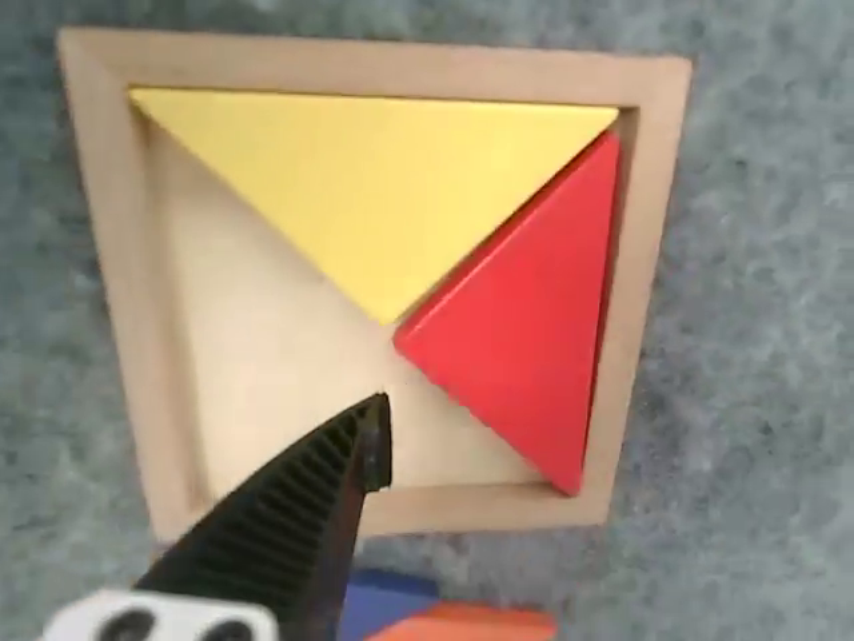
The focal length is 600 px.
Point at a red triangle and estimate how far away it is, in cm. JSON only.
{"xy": [505, 337], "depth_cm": 14.1}
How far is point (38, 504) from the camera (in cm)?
15.7
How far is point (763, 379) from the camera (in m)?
0.169
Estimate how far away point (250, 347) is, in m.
0.143
